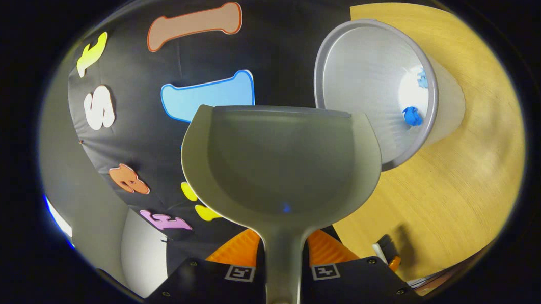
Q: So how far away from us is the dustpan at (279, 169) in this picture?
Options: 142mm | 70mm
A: 142mm
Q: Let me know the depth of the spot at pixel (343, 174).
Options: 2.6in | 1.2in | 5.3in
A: 5.3in
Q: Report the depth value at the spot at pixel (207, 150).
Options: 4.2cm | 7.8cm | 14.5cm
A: 14.5cm
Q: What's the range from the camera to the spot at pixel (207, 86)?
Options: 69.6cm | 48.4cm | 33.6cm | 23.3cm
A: 33.6cm
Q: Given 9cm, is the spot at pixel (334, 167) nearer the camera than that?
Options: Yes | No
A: No
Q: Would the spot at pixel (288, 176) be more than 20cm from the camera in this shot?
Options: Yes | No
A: No
